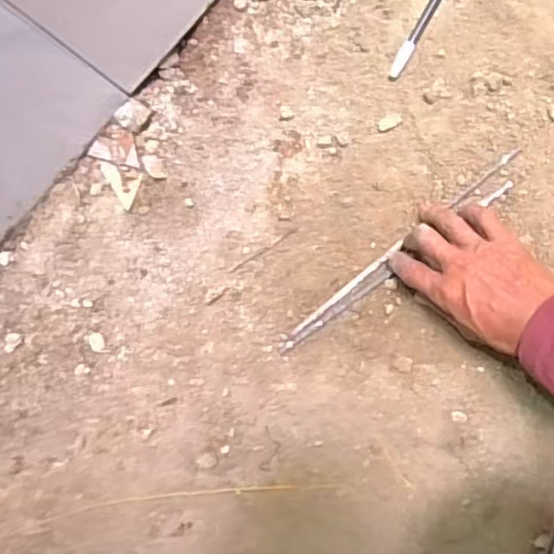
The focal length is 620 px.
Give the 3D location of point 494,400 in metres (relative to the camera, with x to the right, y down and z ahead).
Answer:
(0.198, 0.112, 0.538)

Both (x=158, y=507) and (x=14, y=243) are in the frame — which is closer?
(x=158, y=507)

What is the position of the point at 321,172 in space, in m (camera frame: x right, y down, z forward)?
(0.048, -0.103, 0.616)

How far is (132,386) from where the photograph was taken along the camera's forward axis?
2.198 ft

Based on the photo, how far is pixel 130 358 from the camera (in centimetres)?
67.5

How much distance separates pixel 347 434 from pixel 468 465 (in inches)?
4.45

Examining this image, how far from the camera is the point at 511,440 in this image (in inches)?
20.87

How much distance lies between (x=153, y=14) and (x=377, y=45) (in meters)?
0.220

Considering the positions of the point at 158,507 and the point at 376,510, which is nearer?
the point at 376,510

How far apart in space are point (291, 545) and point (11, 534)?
0.284 metres

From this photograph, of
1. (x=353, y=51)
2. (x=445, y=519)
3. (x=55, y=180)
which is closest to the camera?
(x=445, y=519)

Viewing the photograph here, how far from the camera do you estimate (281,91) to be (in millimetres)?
635

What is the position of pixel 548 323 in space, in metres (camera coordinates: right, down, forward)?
(0.207, 0.036, 0.443)

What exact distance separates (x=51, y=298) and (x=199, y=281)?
6.19 inches

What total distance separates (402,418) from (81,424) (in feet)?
1.063

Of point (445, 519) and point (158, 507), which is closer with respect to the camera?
point (445, 519)

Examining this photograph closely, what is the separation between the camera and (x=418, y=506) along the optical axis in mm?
548

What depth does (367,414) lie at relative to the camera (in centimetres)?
57.2

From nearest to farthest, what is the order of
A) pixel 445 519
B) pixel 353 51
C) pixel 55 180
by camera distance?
pixel 445 519 → pixel 353 51 → pixel 55 180

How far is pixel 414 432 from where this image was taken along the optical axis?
55.5 centimetres

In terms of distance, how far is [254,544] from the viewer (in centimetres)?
60.1

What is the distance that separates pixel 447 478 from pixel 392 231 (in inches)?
9.25

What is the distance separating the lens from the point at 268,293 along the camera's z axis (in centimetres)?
62.0
